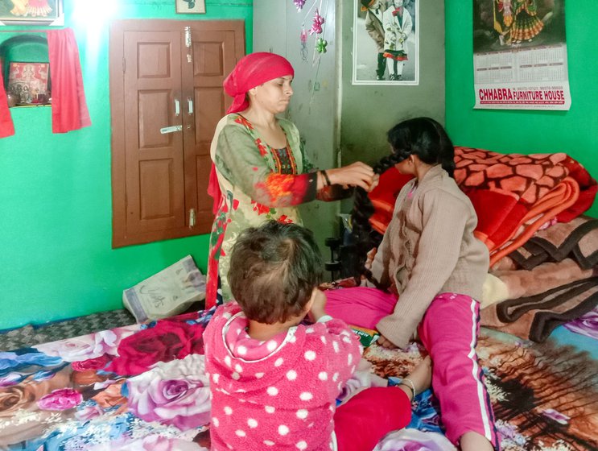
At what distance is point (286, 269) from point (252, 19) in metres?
3.23

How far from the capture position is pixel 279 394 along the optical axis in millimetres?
1176

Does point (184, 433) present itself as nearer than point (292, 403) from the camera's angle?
No

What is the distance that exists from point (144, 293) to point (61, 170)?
0.97m

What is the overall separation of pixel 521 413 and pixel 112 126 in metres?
3.08

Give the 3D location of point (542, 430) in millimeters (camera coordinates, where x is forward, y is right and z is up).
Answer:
(1417, 599, -505)

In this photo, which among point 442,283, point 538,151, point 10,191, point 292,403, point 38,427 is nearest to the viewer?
point 292,403

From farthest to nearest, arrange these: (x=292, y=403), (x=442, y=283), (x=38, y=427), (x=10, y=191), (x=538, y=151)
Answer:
(x=10, y=191) → (x=538, y=151) → (x=442, y=283) → (x=38, y=427) → (x=292, y=403)

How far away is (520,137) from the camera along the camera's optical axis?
8.39 ft

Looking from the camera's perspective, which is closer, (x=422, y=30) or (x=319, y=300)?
(x=319, y=300)

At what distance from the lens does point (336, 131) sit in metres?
2.85

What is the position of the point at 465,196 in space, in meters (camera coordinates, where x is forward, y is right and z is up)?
(1.95, 0.57, 0.10)

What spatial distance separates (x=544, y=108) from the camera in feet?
7.89

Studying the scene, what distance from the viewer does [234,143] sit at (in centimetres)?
202

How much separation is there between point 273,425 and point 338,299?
0.98 metres

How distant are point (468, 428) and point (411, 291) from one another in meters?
0.57

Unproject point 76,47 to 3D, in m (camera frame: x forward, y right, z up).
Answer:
(3.55, -1.37, 1.09)

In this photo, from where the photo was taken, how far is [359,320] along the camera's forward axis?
2051mm

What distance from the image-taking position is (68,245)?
3727mm

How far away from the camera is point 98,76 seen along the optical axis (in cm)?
366

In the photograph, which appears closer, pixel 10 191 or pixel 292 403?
pixel 292 403

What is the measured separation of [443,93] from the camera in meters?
2.96

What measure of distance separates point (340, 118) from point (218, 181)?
88 centimetres
